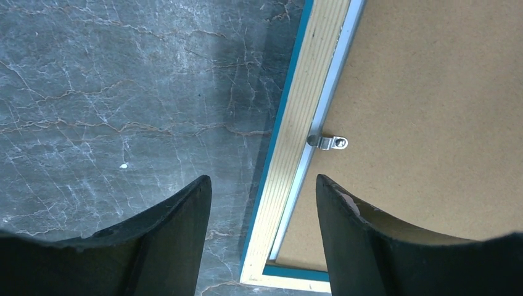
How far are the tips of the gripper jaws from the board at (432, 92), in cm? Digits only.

10.2

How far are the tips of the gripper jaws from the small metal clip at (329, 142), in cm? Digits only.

4.4

